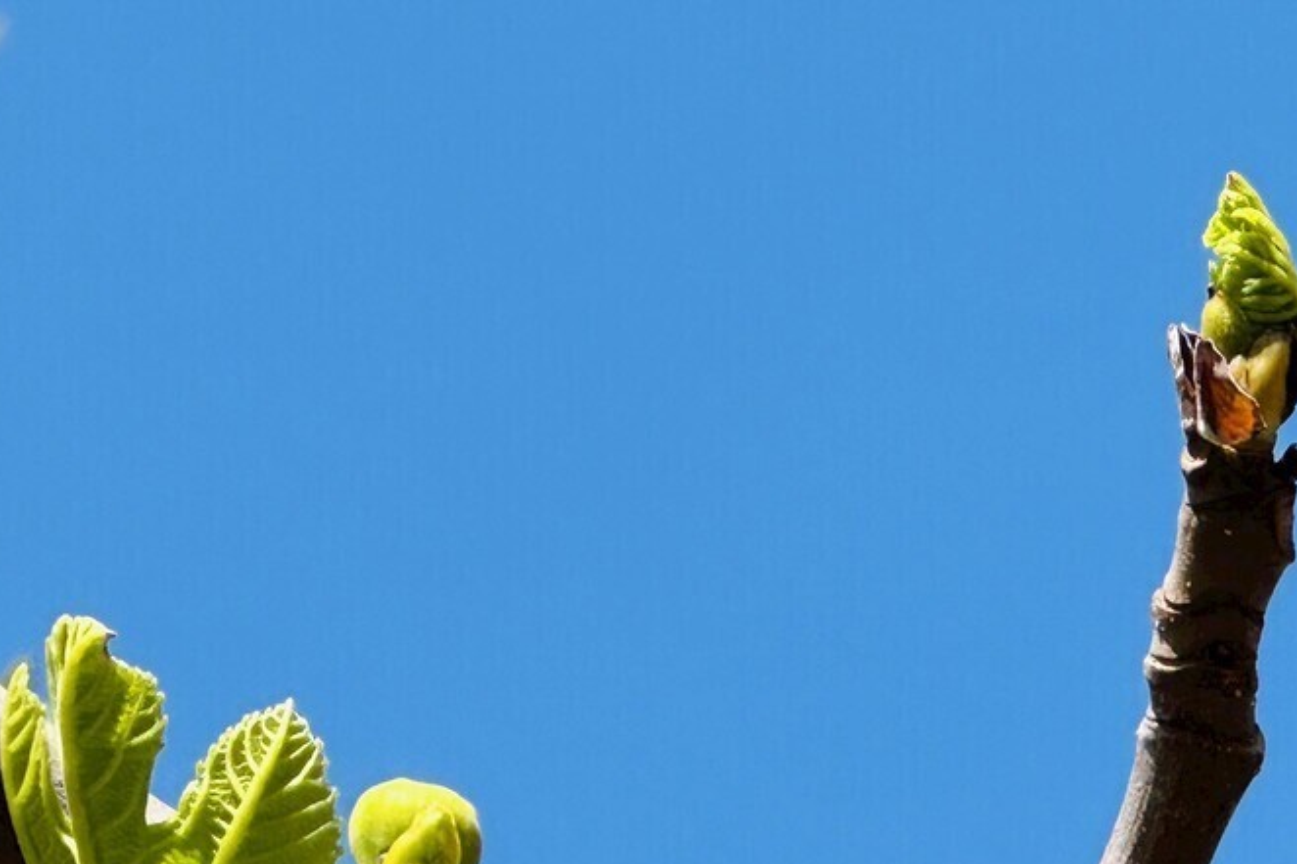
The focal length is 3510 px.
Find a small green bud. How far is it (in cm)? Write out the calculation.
Pixel: (1252, 259)
Edge pixels: (1227, 175), (1278, 324)
Size in pixels = √((1278 - 1227)² + (324 - 175)²) = 157 px
Actual size ≈ 1.8 cm
Distance from the camera = focal length × actual size / size in pixels = 3510 × 1.8 / 157 = 40.2 cm
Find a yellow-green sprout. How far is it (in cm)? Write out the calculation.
Pixel: (1256, 304)
Edge pixels: (1233, 173), (1274, 432)
Size in pixels = √((1274 - 1233)² + (432 - 173)²) = 262 px
Actual size ≈ 3.0 cm
Distance from the camera = focal length × actual size / size in pixels = 3510 × 3.0 / 262 = 40.2 cm
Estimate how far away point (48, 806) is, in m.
0.353
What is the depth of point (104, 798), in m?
0.351
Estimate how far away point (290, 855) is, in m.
0.359
